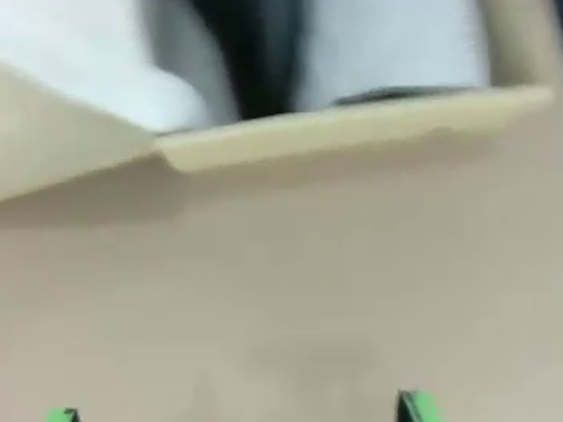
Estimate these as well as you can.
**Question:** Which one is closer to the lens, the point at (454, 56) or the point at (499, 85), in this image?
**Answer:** point at (454, 56)

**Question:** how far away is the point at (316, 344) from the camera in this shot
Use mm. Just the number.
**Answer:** 391

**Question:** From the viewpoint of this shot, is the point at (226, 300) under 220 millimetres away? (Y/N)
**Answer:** N

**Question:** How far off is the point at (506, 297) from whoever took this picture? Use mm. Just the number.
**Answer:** 401

